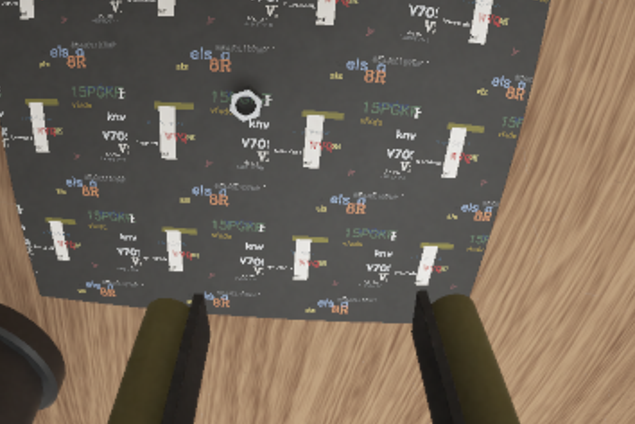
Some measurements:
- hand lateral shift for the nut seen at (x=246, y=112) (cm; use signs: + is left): 2
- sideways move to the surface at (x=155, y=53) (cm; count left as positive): 5
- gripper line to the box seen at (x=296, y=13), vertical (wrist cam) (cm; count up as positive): 4
